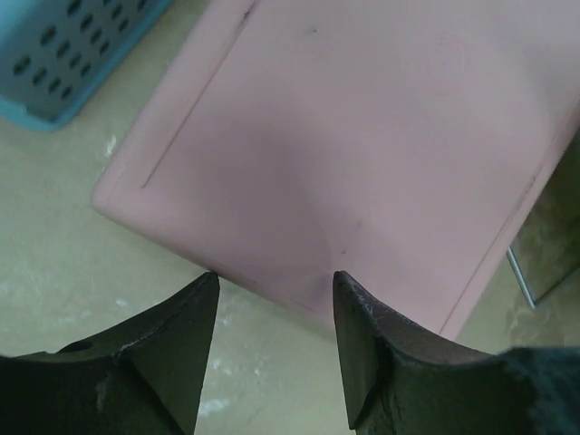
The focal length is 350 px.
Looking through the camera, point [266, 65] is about 146 millimetres away.
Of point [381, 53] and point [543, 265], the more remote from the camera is point [543, 265].
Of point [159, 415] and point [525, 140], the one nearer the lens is point [159, 415].
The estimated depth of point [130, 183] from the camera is 142 millimetres.
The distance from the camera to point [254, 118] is 148 millimetres.
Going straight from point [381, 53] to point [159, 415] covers 159 millimetres.
